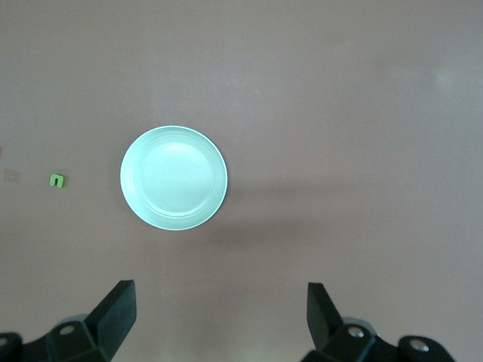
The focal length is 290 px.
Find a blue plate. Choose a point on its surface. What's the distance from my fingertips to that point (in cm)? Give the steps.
Where the fingertips would meet: pixel (224, 288), depth ≈ 16.4 cm
Blue plate: pixel (173, 169), depth ≈ 56.3 cm
Ahead = object depth - fingertip depth = 56.3 - 16.4 = 39.9 cm
Right of the fingertips ≈ -12.3 cm
Down from the fingertips ≈ -8.5 cm
Straight-line distance = sqrt(ahead^2 + right^2 + down^2) = sqrt(39.9^2 + (-12.3)^2 + (-8.5)^2) = 42.6 cm
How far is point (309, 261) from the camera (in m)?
0.605
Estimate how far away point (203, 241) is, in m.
0.592
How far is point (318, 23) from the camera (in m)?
0.531
